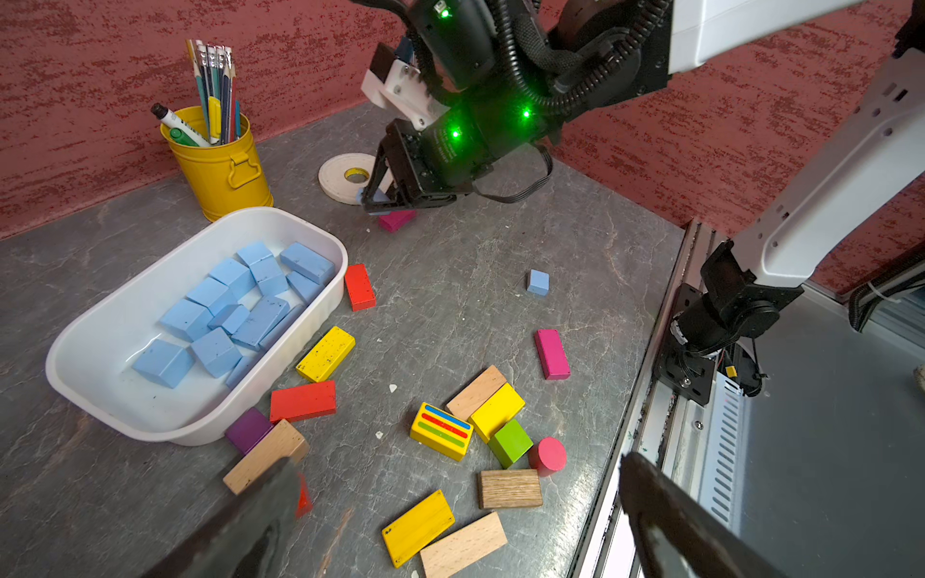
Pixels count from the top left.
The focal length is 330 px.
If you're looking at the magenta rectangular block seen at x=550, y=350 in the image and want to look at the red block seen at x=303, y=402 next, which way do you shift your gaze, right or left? left
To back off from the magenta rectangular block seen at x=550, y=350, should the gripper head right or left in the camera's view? left
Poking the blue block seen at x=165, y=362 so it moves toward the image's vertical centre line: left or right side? left
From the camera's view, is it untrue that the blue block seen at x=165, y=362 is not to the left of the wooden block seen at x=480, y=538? yes
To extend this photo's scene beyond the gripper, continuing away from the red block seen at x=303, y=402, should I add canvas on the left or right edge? right
